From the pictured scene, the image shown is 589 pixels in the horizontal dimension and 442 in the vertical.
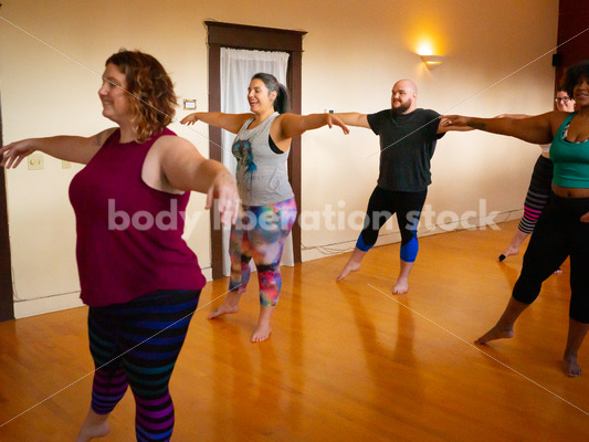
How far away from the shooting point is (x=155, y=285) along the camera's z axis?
148cm

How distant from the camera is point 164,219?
1485 millimetres

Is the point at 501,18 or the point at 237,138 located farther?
the point at 501,18

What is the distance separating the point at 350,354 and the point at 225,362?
0.61 m

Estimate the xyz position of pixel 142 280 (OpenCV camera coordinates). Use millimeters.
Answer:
(-378, 147, 1482)

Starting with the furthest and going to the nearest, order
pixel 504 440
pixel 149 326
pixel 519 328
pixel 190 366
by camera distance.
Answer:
pixel 519 328 > pixel 190 366 > pixel 504 440 > pixel 149 326

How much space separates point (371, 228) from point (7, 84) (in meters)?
2.42

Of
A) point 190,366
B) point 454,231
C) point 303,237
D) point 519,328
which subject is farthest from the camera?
point 454,231

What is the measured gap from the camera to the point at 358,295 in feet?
13.0

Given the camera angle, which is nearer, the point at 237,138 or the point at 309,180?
the point at 237,138

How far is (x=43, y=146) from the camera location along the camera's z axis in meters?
1.88

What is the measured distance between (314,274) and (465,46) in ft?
11.3

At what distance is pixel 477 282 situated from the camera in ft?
14.2

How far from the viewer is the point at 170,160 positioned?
1453mm

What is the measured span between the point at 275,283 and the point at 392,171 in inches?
47.4

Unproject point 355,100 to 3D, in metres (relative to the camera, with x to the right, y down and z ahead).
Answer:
(0.54, -1.08, 5.30)

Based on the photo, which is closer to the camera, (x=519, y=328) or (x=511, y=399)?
(x=511, y=399)

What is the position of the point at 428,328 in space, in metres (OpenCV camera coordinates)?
(0.74, 0.60, 3.29)

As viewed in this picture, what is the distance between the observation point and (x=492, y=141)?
22.5ft

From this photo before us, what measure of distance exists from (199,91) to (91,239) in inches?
114

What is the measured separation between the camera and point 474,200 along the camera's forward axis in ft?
22.2

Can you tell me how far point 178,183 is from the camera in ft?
4.74

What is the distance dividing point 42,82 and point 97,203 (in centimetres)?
237
